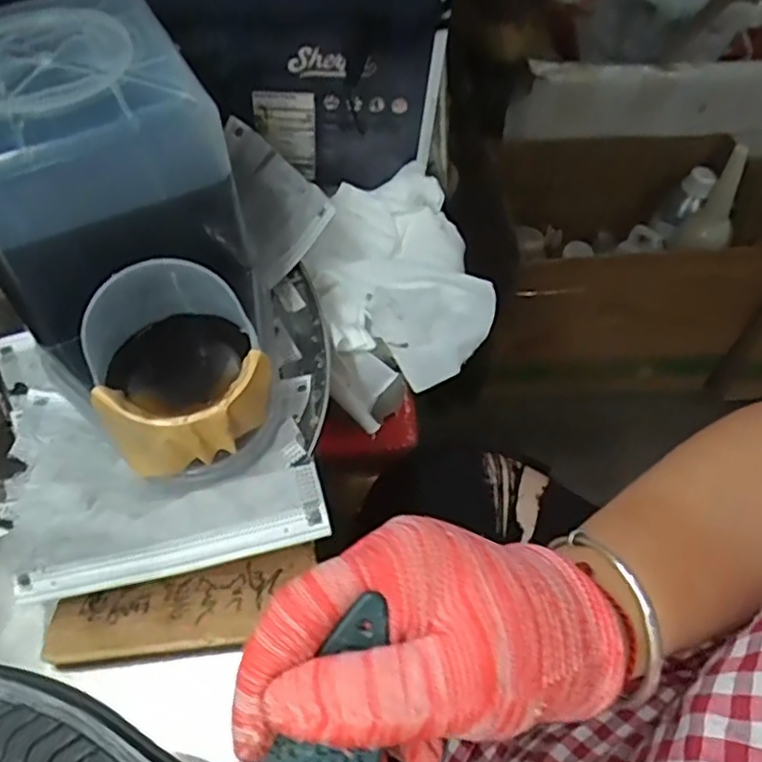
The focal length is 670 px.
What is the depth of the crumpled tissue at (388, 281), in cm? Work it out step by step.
Edges: (343, 182), (447, 380)
Actual span ≈ 17.1 cm
Span in the image = √((447 - 343)² + (380 - 182)²) = 224 px
Depth = focal length × actual span / span in the image = 670 × 17.1 / 224 = 51.1 cm
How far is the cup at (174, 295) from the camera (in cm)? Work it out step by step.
Edges: (168, 258), (168, 477)
Actual span ≈ 12.0 cm
Span in the image = 477 - 258 = 219 px
Depth = focal length × actual span / span in the image = 670 × 12.0 / 219 = 36.7 cm
